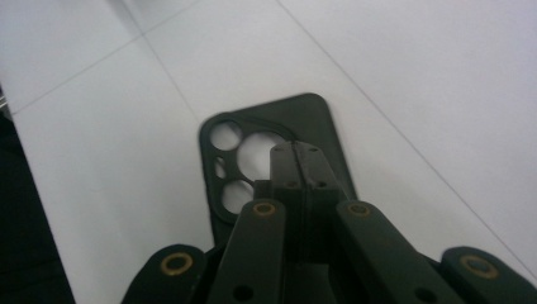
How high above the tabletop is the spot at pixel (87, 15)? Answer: It's 0.0 cm up.
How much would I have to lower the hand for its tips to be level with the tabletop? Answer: The tips are 4.3 cm up.
